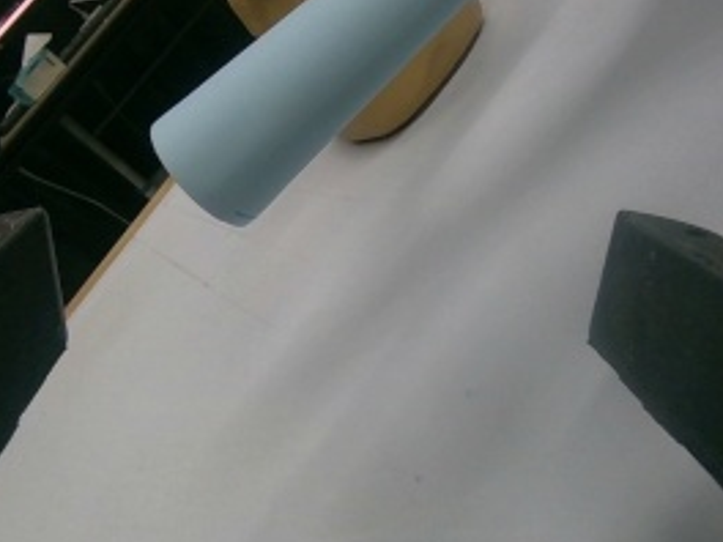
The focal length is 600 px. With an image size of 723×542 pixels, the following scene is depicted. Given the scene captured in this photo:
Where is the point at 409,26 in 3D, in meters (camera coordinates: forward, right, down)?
(0.128, 0.010, -0.052)

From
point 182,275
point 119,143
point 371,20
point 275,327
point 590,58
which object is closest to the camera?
point 371,20

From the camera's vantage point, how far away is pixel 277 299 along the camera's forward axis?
0.229 m

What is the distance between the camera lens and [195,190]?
0.390 ft

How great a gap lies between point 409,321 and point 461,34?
0.420 feet

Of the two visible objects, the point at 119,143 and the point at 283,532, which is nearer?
the point at 283,532

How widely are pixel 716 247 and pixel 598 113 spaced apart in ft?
0.354

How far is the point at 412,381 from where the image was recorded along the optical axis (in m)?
0.161

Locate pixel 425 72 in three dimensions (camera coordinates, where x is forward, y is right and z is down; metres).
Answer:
(0.234, 0.024, -0.077)

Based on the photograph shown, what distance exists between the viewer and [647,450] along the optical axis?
0.115m

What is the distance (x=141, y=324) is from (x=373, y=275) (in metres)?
0.159

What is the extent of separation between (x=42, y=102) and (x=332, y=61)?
108.2 cm

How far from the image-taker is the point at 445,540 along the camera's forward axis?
0.420 ft

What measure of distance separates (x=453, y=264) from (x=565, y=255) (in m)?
0.034

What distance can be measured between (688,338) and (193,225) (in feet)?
0.968

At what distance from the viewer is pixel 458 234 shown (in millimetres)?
185

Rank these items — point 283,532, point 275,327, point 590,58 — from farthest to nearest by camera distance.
point 275,327 → point 590,58 → point 283,532

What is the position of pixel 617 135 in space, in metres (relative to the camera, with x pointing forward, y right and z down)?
(0.168, 0.068, -0.037)

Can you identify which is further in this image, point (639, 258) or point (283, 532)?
point (283, 532)

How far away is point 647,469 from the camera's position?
113 mm

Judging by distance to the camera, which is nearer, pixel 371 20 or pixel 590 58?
pixel 371 20

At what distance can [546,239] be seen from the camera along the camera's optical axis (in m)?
0.162

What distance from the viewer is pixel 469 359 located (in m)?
0.153
